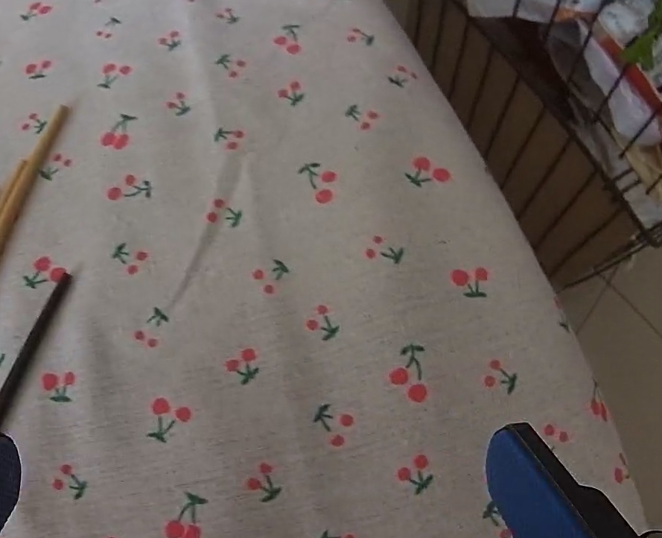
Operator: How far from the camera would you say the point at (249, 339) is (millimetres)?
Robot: 186
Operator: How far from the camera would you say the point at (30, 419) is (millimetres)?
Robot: 172
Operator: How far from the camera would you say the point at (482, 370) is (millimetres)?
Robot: 182
